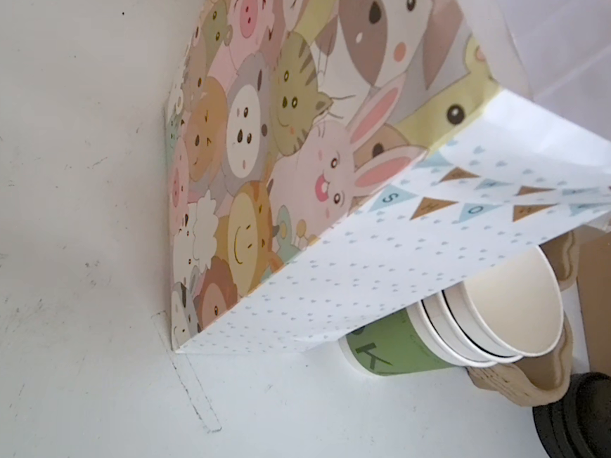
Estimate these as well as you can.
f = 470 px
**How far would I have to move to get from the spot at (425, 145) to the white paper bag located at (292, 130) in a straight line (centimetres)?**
7.7 cm

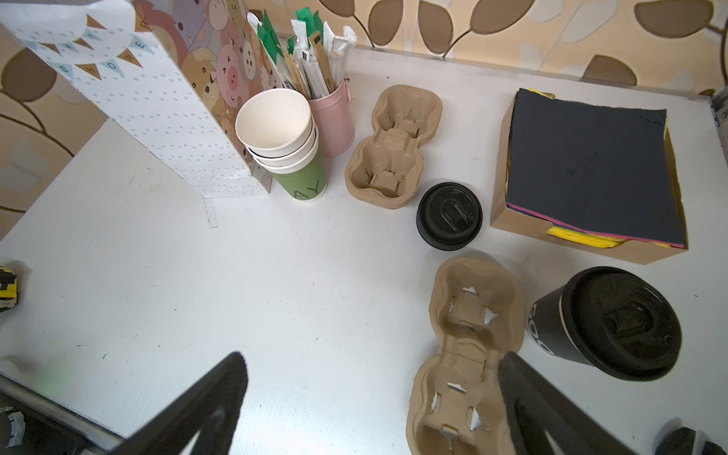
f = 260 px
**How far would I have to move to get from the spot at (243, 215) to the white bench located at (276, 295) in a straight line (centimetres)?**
14.1 cm

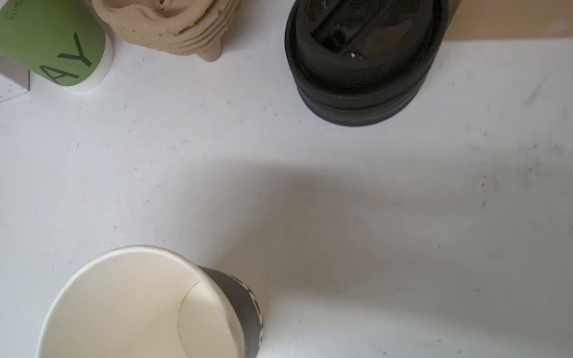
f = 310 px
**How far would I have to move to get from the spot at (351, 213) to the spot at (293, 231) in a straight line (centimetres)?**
3.9 cm

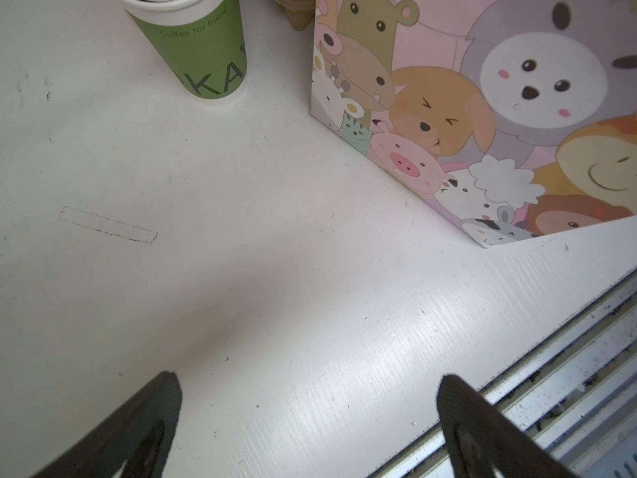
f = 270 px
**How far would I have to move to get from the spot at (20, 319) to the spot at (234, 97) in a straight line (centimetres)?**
26.3 cm

